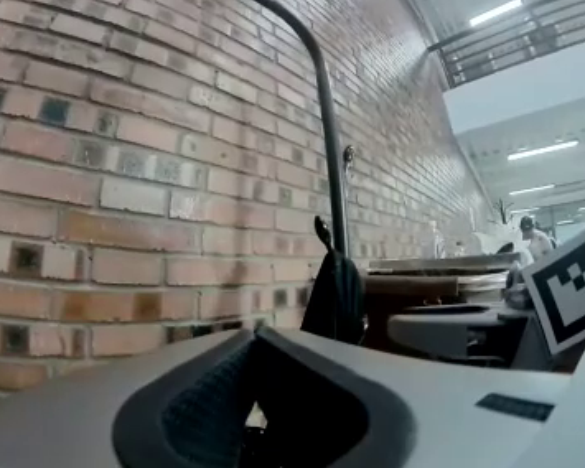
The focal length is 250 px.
Depth to the spot at pixel 84,107, please. 29.9 centimeters
Distance, the spot at pixel 442,111 to the spot at pixel 84,107? 354.1 centimeters
Which lies at a shorter distance from the camera: the spot at pixel 203,187 or the spot at pixel 393,360? the spot at pixel 393,360
